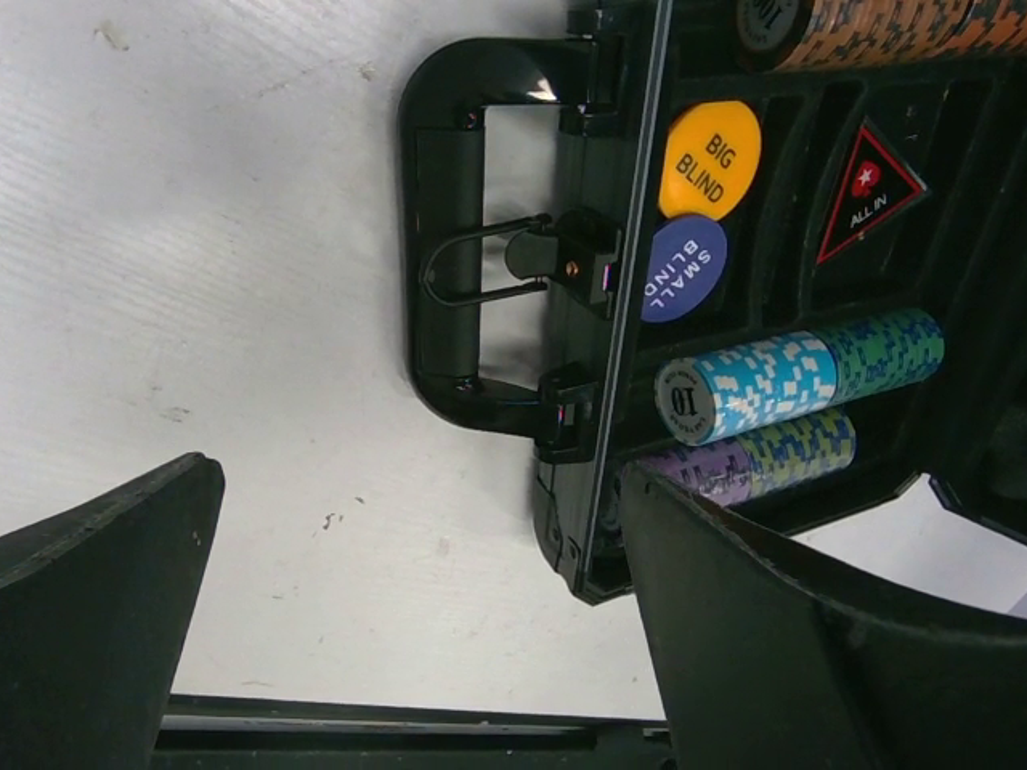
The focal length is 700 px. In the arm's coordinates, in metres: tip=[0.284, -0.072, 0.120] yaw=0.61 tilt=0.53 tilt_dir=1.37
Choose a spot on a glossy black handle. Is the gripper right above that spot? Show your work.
Glossy black handle: pixel (480, 72)
Where the gripper would land: (301, 289)
Gap right in the image ≈ 0.055 m
Gap up in the image ≈ 0.069 m
Image right, in the arm's axes = (cos(yaw), sin(yaw)) = (cos(0.61), sin(0.61)) = (0.820, 0.573)
Image up, in the arm's axes = (-sin(yaw), cos(yaw)) = (-0.573, 0.820)
Move = gap right · image right + gap up · image up = 0.055 · (0.820, 0.573) + 0.069 · (-0.573, 0.820) = (0.006, 0.088) m
New position = tip + move = (0.284, -0.072) + (0.006, 0.088) = (0.290, 0.016) m
Distance to move = √(0.006² + 0.088²) = 0.088 m
Lined up (within 0.02 m)? 0.088 ≥ 0.02, so no
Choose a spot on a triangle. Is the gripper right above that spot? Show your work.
Triangle: pixel (881, 185)
Where the gripper would land: (301, 289)
Gap right in the image ≈ 0.252 m
Gap up in the image ≈ 0.017 m
Image right, in the arm's axes = (cos(yaw), sin(yaw)) = (cos(0.61), sin(0.61)) = (0.820, 0.573)
Image up, in the arm's axes = (-sin(yaw), cos(yaw)) = (-0.573, 0.820)
Move = gap right · image right + gap up · image up = 0.252 · (0.820, 0.573) + 0.017 · (-0.573, 0.820) = (0.197, 0.158) m
New position = tip + move = (0.284, -0.072) + (0.197, 0.158) = (0.481, 0.086) m
Distance to move = √(0.197² + 0.158²) = 0.253 m
Lined up (within 0.02 m)? 0.253 ≥ 0.02, so no
